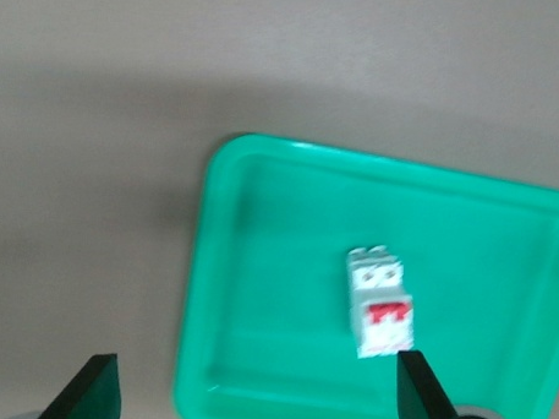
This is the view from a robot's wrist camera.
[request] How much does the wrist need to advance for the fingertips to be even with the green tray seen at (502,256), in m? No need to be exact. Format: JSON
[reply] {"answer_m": 0.24}
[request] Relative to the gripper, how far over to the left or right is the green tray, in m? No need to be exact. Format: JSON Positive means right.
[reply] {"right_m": 0.20}
